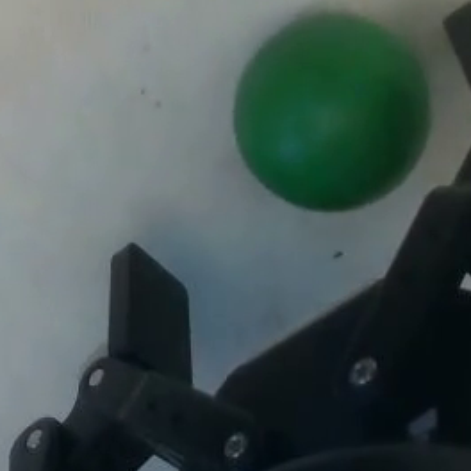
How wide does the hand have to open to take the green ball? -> Approximately 1.7 inches.
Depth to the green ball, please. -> It's 8.9 inches away.
